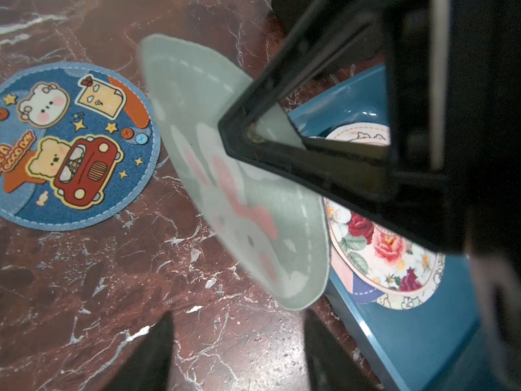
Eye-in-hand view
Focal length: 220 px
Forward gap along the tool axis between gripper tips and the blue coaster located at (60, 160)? It's 156 mm.
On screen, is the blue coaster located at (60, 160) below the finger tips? No.
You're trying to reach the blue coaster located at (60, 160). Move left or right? Looks like left.
